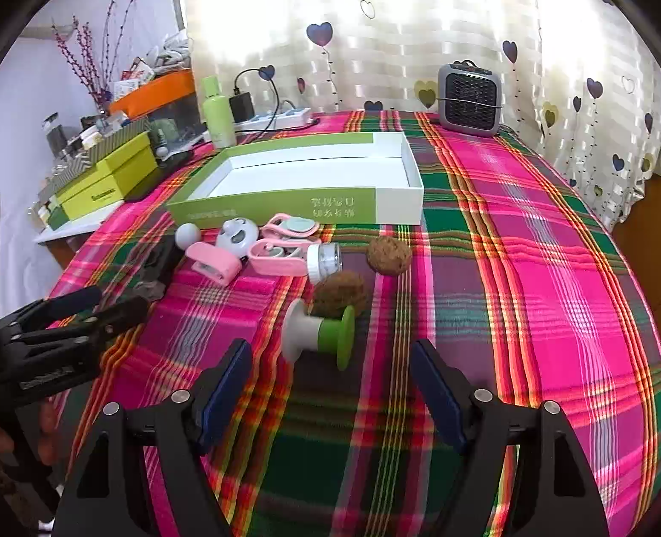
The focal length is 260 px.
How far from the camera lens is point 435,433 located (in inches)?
3.96

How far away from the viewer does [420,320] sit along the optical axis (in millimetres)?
147

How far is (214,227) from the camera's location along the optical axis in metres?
0.24

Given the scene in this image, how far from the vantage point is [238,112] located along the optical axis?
485 millimetres

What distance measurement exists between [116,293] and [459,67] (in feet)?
1.91

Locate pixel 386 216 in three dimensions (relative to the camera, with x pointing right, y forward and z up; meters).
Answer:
(0.046, 0.208, 0.043)

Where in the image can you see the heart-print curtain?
(416, 41)

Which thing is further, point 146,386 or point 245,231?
point 245,231

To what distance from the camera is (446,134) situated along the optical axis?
0.38m

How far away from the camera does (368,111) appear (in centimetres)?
52.6

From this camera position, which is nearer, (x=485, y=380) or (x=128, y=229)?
(x=485, y=380)

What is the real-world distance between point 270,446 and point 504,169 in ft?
1.27

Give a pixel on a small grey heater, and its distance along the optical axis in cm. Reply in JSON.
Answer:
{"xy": [469, 98], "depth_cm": 33.5}

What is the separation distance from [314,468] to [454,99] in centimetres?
51.2

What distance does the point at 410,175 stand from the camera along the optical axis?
0.24 meters

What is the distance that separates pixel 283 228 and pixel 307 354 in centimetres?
9.7

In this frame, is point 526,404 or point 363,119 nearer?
point 526,404

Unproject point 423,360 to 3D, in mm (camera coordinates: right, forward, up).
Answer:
(36, 93, -35)

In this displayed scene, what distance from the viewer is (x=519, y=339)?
0.412ft
